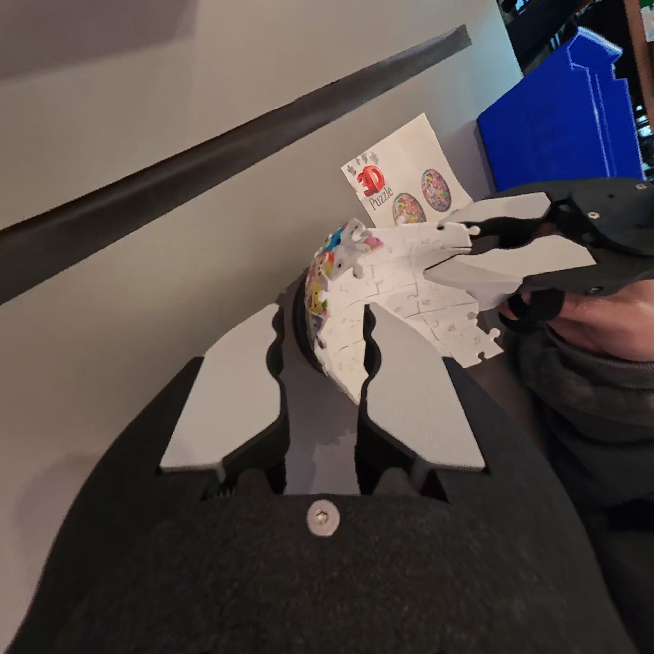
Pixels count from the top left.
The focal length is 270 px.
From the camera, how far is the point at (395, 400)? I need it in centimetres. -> It's about 7.7 centimetres away.
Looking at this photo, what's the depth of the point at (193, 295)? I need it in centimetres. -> The camera is 15.5 centimetres from the point at (193, 295).
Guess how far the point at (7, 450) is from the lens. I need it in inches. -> It's 4.4 inches away.
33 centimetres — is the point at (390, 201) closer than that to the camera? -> yes
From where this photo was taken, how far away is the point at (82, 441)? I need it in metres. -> It's about 0.125 metres away.
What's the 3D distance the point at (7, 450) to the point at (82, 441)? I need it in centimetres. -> I get 2.3 centimetres.
